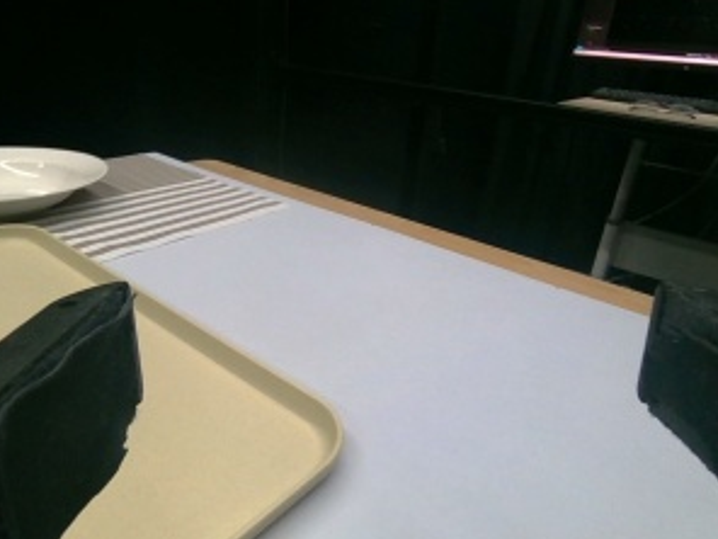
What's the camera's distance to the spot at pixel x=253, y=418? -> Its depth is about 27.4 cm.
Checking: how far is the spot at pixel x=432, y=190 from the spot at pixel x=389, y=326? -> 152.7 cm
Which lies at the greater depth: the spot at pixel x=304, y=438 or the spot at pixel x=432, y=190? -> I'd go with the spot at pixel x=432, y=190.
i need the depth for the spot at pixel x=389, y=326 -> I'd say 38.1 cm.
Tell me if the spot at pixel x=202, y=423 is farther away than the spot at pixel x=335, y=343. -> No
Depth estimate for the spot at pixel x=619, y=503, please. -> About 25.3 cm.
